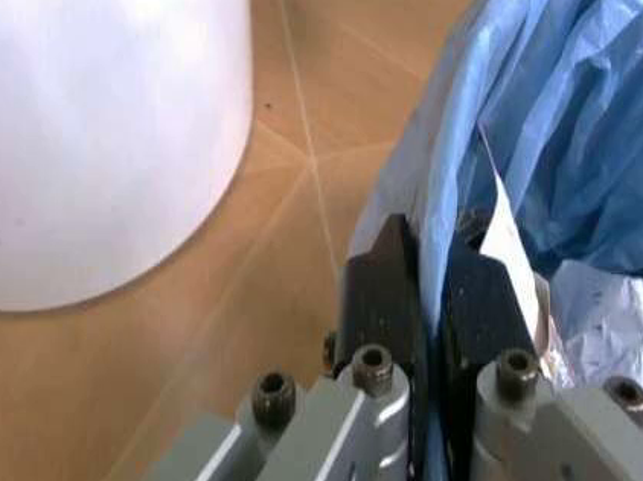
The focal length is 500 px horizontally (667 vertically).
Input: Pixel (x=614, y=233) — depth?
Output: 212 millimetres
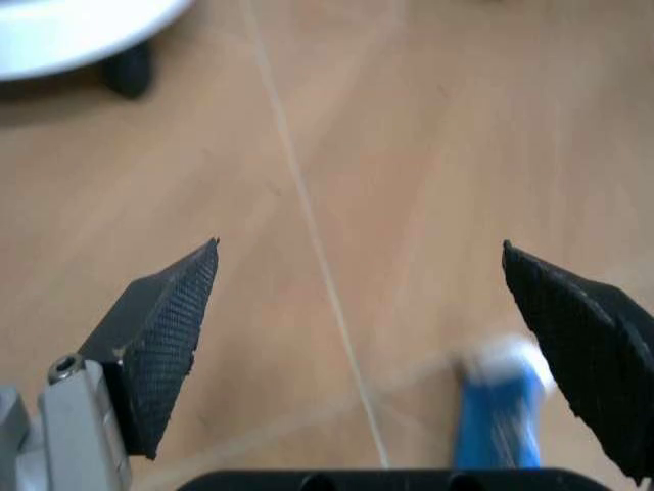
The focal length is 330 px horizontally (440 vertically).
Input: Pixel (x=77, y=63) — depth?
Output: 358 millimetres
